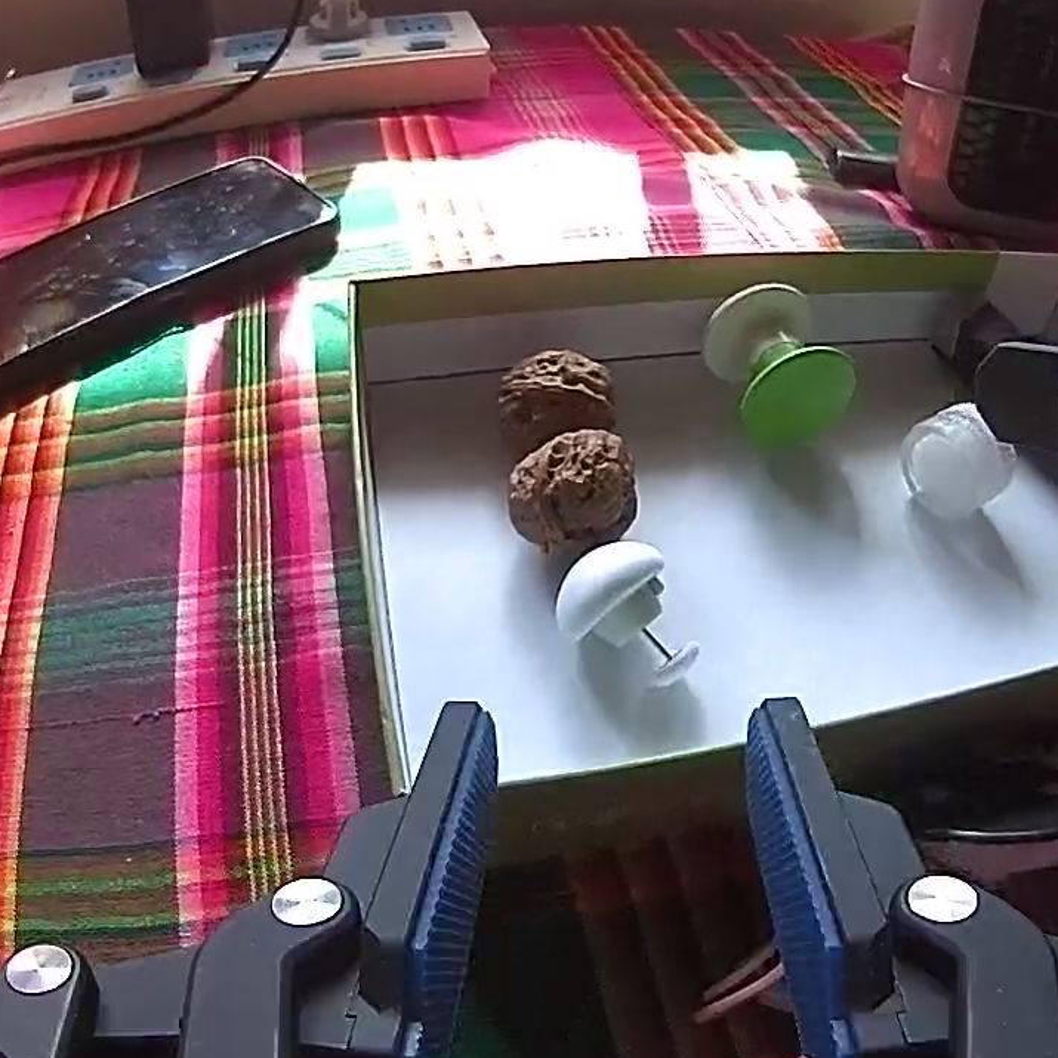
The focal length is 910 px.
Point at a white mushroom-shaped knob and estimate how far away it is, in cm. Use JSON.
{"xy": [613, 588], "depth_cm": 18.0}
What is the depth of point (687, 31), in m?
0.522
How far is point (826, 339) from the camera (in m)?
0.282
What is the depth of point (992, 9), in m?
0.286
